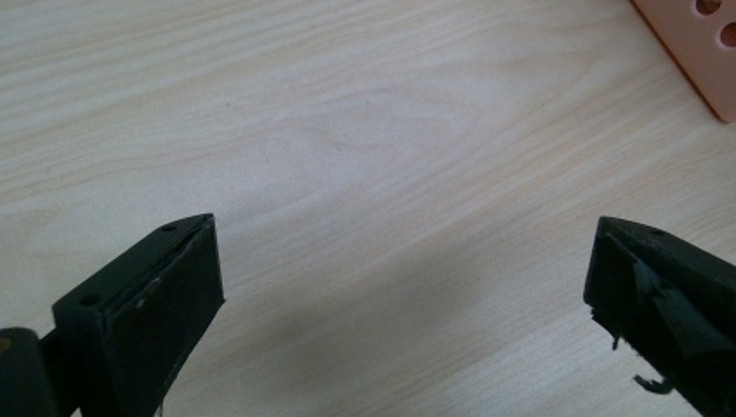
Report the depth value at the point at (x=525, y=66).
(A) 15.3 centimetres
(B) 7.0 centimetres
(A)
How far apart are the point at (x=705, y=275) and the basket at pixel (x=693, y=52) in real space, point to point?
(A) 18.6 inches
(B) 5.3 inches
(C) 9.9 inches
(B)
